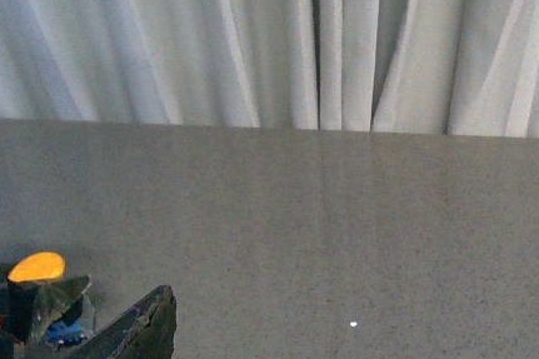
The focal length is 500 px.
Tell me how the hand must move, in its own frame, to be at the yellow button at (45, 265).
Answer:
224 mm left, 157 mm down and 207 mm forward
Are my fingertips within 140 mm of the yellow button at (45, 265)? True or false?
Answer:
False
